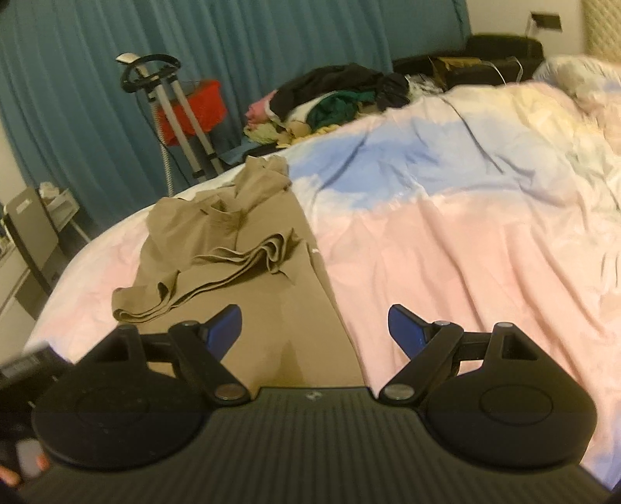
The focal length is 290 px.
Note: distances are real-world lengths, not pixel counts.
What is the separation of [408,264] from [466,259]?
2.25 inches

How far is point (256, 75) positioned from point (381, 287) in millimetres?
1436

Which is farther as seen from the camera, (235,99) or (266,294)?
(235,99)

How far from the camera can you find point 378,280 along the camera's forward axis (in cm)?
26.6

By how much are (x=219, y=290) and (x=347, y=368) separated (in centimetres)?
16.0

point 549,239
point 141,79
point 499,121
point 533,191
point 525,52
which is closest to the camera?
point 549,239

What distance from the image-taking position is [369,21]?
4.017 feet

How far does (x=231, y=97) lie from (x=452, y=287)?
146.8 centimetres

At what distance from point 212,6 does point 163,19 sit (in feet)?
0.846

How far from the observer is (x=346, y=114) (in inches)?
43.03

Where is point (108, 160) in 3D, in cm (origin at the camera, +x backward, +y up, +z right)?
(-132.4, 47.3, -121.6)

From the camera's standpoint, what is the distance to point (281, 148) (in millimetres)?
1066

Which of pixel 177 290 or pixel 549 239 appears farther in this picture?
pixel 177 290

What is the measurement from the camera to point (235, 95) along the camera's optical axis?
4.406ft

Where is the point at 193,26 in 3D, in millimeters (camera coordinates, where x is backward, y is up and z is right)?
(-1067, 1097, -621)

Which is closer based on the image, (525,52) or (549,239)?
(549,239)

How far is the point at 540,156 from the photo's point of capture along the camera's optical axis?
293 mm

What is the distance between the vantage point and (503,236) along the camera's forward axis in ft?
0.821

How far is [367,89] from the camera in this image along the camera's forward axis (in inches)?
42.83

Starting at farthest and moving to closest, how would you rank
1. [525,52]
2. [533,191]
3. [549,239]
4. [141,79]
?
[525,52] > [141,79] > [533,191] > [549,239]

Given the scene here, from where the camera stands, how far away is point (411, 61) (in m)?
1.330

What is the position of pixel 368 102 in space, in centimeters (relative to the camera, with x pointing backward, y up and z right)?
(-111.5, 59.0, 22.6)

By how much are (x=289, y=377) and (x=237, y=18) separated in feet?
5.187
